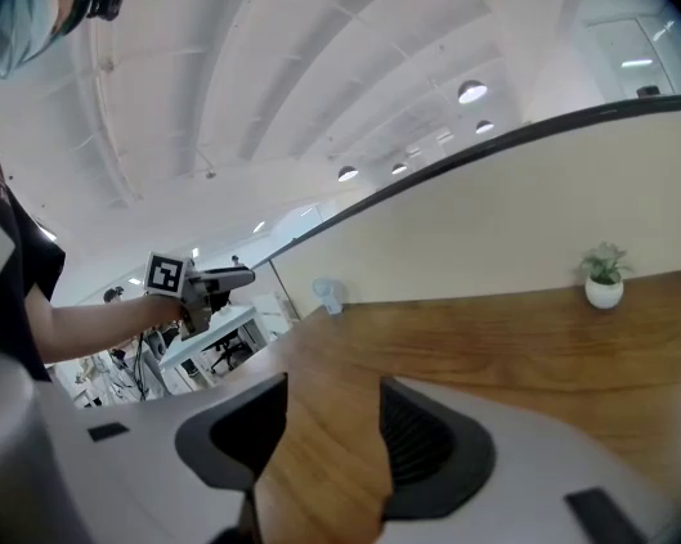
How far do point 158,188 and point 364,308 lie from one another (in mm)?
4680

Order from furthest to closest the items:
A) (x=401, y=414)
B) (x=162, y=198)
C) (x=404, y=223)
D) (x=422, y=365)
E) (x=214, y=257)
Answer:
(x=214, y=257) → (x=162, y=198) → (x=404, y=223) → (x=422, y=365) → (x=401, y=414)

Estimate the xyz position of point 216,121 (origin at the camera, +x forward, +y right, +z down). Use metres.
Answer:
(2.423, -1.998, -2.507)

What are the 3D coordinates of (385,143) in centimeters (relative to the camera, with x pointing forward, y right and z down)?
(500.2, 130.9, -369.3)

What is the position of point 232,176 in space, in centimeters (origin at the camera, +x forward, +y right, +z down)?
(375.0, -237.1, -213.3)

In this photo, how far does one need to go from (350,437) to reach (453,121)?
632.9 centimetres

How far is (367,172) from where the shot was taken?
5717 millimetres

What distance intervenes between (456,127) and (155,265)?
627.0 centimetres

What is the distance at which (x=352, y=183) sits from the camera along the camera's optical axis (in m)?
5.685

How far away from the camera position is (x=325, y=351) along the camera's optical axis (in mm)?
424

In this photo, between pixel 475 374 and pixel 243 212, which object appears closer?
pixel 475 374

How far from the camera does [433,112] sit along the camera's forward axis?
3.811 m

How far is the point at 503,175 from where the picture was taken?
25.6 cm

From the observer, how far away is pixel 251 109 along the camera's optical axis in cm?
260.1

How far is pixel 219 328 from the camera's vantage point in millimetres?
1219

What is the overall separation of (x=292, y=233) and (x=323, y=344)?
5125 millimetres

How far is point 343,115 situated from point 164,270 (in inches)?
192.28

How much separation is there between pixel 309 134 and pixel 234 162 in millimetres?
1807

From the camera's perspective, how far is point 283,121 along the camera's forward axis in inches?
129.79

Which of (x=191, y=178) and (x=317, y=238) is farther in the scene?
(x=191, y=178)

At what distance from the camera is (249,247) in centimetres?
451.3

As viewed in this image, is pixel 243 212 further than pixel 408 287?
Yes

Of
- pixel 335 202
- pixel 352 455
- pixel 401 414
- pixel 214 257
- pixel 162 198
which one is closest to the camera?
pixel 401 414
